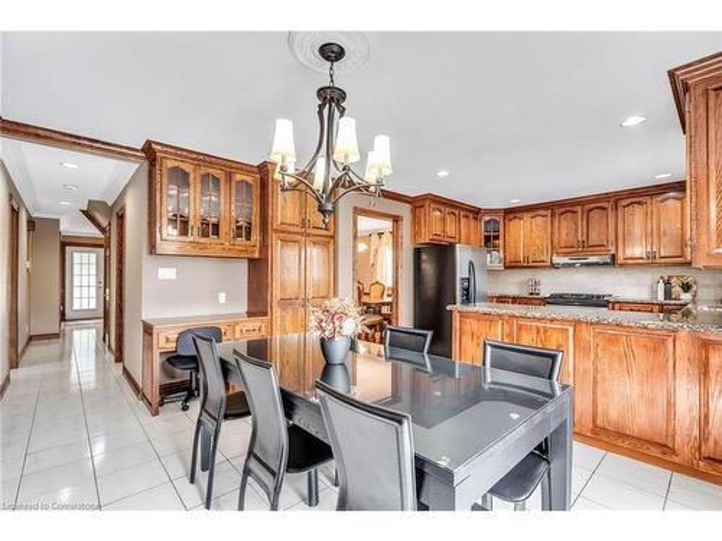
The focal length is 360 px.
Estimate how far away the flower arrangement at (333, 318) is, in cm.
188.1
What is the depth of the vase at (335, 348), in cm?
188.3
